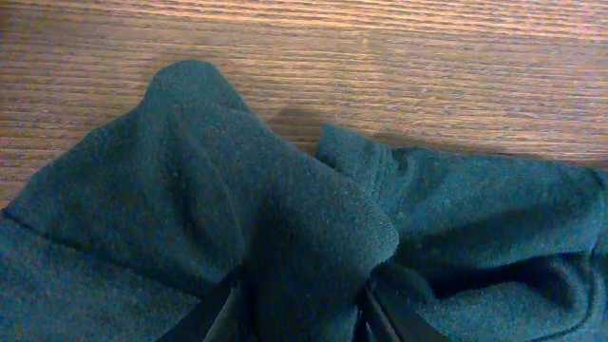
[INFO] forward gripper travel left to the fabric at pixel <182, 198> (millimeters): 14
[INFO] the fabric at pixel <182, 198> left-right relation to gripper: left
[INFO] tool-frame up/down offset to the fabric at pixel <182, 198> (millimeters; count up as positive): 21
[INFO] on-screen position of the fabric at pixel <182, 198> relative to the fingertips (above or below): above
